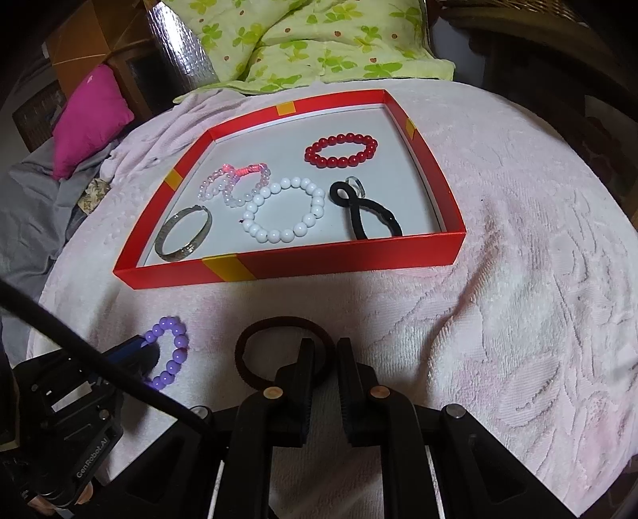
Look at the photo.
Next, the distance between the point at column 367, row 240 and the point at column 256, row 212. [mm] 106 mm
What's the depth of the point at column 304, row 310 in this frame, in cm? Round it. 14 cm
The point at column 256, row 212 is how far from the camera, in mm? 187 mm
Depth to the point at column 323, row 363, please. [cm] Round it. 12 cm
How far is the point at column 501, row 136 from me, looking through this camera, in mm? 213 mm
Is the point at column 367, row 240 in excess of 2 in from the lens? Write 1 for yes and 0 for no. 1
